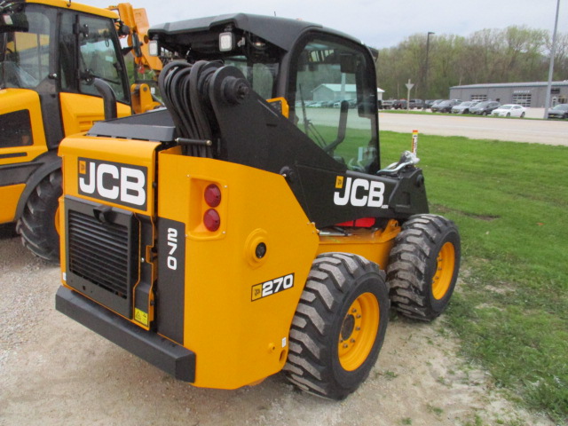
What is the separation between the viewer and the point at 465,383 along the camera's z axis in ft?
10.9

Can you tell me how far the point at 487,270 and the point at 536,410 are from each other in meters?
2.49

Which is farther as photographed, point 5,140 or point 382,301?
point 5,140

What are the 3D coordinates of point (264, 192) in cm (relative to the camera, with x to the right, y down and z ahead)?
(-10, -11, 249)

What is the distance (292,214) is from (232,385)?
3.10 ft

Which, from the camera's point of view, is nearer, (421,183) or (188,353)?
(188,353)

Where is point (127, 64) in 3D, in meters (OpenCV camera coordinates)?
(-2.40, -2.28, 7.52)

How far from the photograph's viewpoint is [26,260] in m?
5.54

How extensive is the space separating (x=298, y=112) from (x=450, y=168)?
9.93m

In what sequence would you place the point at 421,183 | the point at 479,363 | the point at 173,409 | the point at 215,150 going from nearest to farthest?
the point at 215,150 < the point at 173,409 < the point at 479,363 < the point at 421,183

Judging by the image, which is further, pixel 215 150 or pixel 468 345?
pixel 468 345

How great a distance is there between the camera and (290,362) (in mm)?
2840

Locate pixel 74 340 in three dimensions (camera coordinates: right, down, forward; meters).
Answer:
(-1.61, 0.98, 3.79)

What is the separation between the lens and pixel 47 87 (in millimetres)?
5383

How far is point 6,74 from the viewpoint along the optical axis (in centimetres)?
540

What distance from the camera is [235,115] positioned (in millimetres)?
2367

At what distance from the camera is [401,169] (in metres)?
4.08

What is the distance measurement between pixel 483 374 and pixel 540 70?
75625 mm

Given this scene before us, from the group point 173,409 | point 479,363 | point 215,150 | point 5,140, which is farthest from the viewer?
point 5,140

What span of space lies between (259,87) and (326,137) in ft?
1.97

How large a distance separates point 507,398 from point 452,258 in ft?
4.69

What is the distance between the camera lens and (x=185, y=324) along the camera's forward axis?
2.52 meters

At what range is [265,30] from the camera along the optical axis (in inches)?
115
